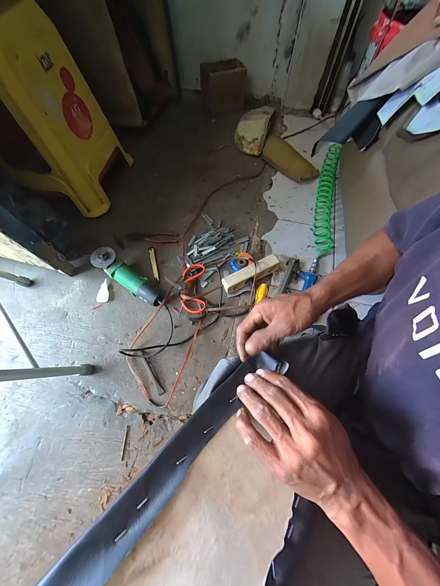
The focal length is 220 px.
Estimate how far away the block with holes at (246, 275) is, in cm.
71.6
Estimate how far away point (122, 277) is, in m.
0.67
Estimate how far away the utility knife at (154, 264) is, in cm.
77.4
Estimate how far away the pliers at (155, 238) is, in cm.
81.2
